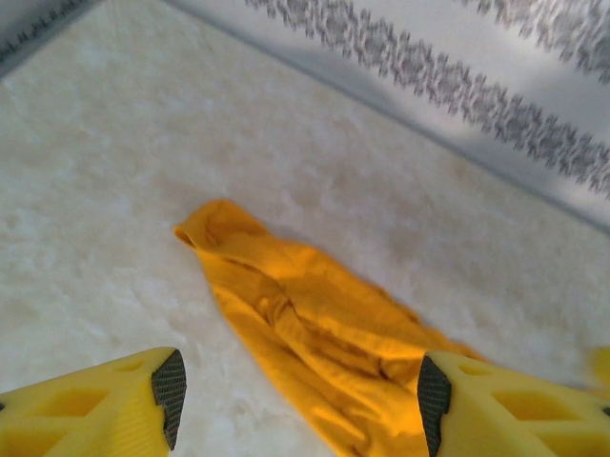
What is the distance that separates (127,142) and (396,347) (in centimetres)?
35.0

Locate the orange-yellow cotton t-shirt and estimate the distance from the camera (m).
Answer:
(315,333), 0.351 m

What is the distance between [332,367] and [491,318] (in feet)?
0.79

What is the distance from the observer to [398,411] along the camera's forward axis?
337 mm

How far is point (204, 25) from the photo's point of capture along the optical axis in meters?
0.53

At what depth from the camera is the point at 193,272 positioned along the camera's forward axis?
0.37 meters

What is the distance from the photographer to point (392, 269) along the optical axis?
0.44 meters

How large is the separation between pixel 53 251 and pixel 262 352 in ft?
0.69

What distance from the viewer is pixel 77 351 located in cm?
30.7

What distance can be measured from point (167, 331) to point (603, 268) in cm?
63.1

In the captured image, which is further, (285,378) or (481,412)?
(285,378)

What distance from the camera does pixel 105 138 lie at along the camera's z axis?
402 mm

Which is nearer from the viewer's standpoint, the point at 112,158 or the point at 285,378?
the point at 285,378

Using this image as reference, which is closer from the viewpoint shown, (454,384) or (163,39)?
(454,384)

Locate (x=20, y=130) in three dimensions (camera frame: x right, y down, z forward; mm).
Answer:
(-282, -102, 376)

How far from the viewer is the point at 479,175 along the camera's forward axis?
573 mm

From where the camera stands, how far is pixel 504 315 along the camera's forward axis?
0.47m

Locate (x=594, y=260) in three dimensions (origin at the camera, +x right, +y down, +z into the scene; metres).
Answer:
(0.455, 0.044, 0.570)
